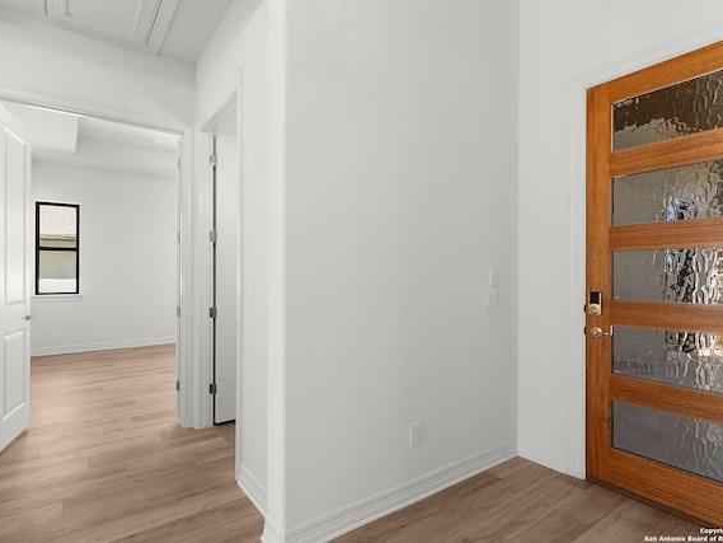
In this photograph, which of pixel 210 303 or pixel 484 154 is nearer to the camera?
pixel 484 154

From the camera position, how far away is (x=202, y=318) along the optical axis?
329cm

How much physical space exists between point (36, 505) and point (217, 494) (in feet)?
3.16

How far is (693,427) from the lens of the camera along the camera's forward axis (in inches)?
82.3

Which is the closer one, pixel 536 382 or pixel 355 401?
pixel 355 401

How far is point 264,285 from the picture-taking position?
84.4 inches

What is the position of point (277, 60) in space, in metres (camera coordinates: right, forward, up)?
(-0.39, 1.84, 0.97)

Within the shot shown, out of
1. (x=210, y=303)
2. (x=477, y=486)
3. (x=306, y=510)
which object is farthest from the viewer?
(x=210, y=303)

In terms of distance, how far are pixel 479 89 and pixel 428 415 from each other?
6.68 ft

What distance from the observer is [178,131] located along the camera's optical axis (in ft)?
10.8

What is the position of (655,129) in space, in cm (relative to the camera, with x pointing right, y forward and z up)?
(159, 224, 77)

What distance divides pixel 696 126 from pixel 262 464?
2873 millimetres

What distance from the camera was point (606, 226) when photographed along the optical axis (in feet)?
7.88

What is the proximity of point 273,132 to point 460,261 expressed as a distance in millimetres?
1328

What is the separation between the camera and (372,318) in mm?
2088

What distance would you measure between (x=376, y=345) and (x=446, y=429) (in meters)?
0.76

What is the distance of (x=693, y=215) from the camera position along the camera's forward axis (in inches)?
83.2

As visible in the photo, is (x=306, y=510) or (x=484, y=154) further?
(x=484, y=154)

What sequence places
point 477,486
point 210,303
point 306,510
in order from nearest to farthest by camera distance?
point 306,510 → point 477,486 → point 210,303

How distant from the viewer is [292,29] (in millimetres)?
1823

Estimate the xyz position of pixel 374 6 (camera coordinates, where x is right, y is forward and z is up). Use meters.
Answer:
(0.06, 2.09, 1.37)

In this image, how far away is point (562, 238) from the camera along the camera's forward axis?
2.58 m

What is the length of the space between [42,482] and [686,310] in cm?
377
